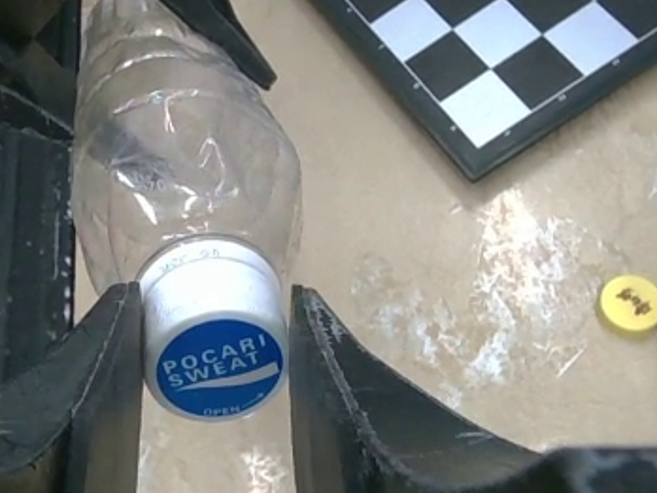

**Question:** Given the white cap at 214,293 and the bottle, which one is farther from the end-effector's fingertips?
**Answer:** the bottle

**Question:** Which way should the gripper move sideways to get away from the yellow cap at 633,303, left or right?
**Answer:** left

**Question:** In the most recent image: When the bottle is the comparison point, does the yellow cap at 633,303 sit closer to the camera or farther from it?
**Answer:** farther

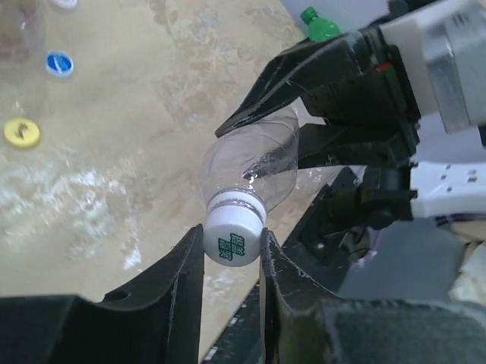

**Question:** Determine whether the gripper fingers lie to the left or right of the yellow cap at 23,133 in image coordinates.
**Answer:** right

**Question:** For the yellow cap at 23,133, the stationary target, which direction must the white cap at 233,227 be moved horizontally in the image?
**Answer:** left

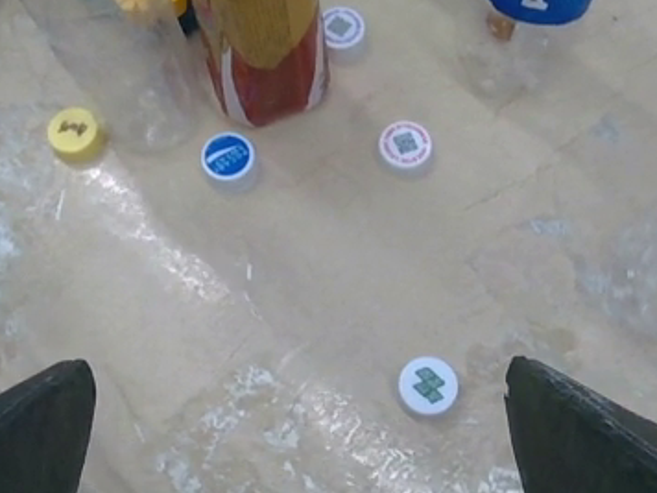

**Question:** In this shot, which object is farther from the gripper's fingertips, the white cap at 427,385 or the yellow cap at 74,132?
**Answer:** the yellow cap

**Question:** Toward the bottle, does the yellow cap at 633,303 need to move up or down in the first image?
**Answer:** up

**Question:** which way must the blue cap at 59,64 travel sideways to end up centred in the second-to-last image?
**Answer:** right

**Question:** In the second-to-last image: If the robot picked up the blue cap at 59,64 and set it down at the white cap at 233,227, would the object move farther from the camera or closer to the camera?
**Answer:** closer

